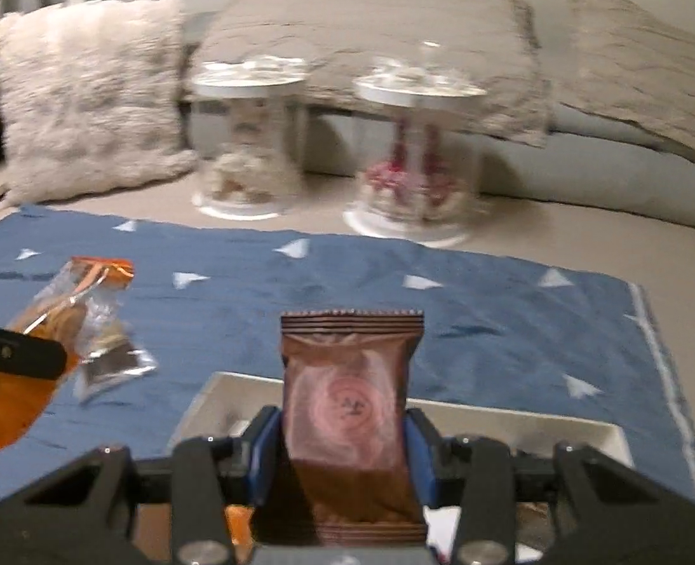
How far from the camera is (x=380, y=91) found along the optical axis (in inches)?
22.97

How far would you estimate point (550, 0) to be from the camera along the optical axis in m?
0.917

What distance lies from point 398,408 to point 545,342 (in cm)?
39.1

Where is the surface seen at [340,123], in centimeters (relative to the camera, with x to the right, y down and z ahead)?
(-1.3, -29.3, 83.5)

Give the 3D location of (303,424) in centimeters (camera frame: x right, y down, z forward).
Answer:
(-1.2, 3.8, 12.4)

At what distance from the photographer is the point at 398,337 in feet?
0.468

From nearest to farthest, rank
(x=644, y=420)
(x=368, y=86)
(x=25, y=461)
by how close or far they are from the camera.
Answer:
(x=25, y=461), (x=644, y=420), (x=368, y=86)

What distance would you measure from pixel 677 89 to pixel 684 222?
10.83 inches

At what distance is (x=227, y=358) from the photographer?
17.11 inches

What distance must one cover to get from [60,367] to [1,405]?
3.3cm

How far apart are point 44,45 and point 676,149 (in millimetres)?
1182

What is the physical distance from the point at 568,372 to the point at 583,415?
59mm

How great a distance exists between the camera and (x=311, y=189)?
32.71 inches

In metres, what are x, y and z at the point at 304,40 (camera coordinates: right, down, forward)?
(-0.080, -0.458, 0.806)

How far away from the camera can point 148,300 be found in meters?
0.507

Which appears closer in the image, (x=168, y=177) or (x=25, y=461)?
(x=25, y=461)

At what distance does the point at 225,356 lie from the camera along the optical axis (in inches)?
17.27

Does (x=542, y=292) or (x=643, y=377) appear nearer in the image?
(x=643, y=377)

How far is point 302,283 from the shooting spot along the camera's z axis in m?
0.536

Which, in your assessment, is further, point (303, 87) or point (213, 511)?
point (303, 87)

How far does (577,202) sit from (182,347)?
74.0cm

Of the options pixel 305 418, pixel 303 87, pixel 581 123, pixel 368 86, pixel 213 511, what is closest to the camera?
pixel 213 511

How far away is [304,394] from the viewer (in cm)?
13.1
